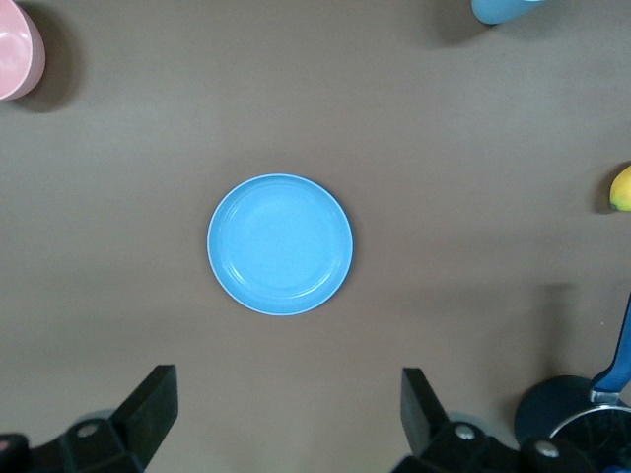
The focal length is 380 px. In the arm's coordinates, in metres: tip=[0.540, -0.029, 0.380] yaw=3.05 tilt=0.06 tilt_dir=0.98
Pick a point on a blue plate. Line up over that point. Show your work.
Blue plate: pixel (279, 245)
Where the gripper would land: (315, 235)
Error right in the image ≈ -0.050 m
Error up in the image ≈ -0.015 m
Image right, in the arm's axes = (cos(yaw), sin(yaw)) = (cos(3.05), sin(3.05)) = (-0.996, 0.091)
Image up, in the arm's axes = (-sin(yaw), cos(yaw)) = (-0.091, -0.996)
Move = error right × image right + error up × image up = -0.050 × (-0.996, 0.091) + (-0.015) × (-0.091, -0.996) = (0.051, 0.010) m
Goal = tip + move = (0.540, -0.029) + (0.051, 0.010) = (0.591, -0.019) m
Distance to move = √(0.051² + 0.010²) = 0.052 m
Already lined up (within 0.02 m)? 0.052 ≥ 0.02, so no
